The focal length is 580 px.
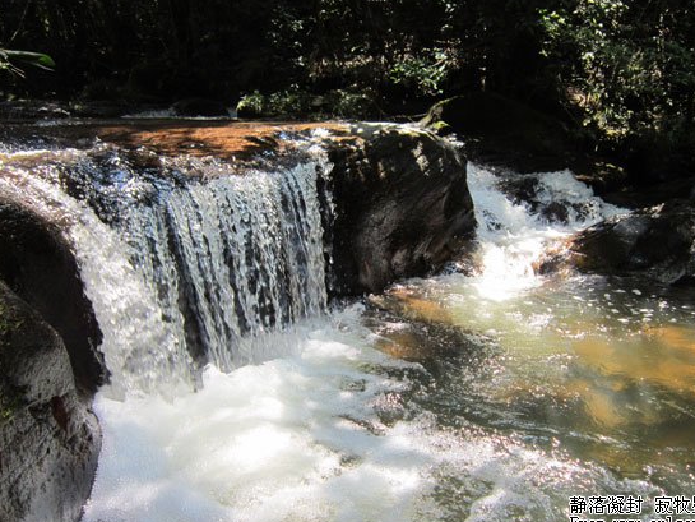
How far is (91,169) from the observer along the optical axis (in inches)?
179

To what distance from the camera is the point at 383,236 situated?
6413 mm

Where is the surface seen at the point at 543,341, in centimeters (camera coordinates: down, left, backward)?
(72, -176, -516)

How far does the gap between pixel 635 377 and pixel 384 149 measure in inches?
133

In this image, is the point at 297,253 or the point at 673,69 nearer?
the point at 297,253

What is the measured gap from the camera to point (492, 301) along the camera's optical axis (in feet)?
19.9

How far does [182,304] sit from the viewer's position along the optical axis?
183 inches

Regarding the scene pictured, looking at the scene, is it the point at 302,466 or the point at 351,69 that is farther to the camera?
the point at 351,69

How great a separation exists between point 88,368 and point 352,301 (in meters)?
2.85

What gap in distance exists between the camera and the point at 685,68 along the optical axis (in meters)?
9.77

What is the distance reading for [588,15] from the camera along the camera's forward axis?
9896mm

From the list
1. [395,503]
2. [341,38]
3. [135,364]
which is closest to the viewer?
[395,503]

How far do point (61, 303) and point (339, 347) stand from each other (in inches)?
91.0

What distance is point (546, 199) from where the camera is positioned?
8574 millimetres

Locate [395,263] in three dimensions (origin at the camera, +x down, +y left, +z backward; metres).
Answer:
(0.03, -0.55, -6.55)

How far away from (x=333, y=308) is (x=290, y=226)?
1.01m

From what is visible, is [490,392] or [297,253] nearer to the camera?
[490,392]

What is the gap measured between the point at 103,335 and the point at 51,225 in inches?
32.1

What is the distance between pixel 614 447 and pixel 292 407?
2211mm

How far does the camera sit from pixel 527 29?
9.56m

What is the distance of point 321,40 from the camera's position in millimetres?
11543

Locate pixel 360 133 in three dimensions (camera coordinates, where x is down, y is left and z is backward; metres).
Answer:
(-1.44, -0.15, -6.51)

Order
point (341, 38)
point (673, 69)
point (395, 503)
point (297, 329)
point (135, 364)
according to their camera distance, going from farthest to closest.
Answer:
point (341, 38), point (673, 69), point (297, 329), point (135, 364), point (395, 503)
